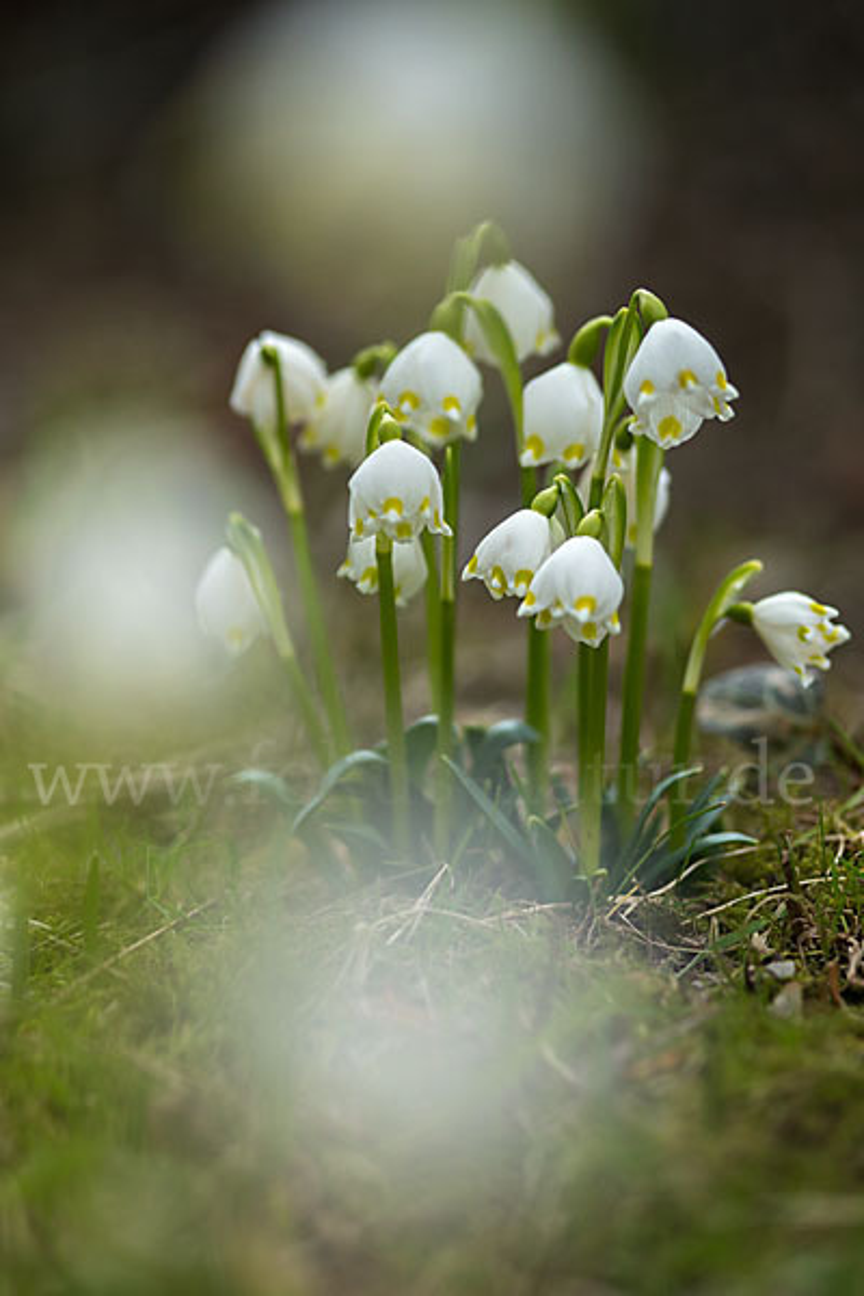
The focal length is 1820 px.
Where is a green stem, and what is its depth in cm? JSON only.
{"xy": [448, 653], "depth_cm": 44.7}
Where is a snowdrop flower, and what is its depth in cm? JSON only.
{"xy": [677, 383], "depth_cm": 39.4}
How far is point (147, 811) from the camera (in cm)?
50.6
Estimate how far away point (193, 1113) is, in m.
0.360
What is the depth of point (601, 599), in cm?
38.9
